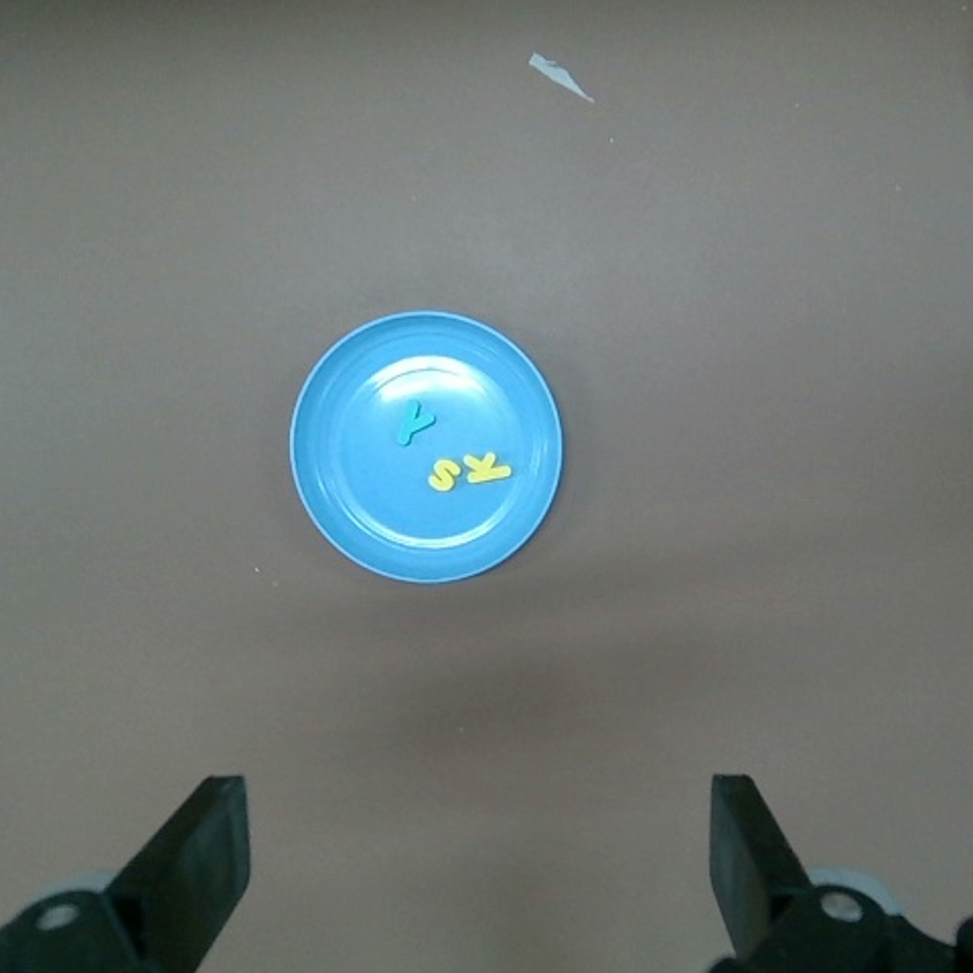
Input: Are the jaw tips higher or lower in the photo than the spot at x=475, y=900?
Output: The jaw tips are higher in the photo.
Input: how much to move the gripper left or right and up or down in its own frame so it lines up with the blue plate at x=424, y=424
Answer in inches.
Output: Go 2.7 in left and 3.0 in up.
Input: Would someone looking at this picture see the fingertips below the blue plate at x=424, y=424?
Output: Yes.
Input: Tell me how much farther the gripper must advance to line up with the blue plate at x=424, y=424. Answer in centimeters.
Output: About 42.8 cm along the axis.
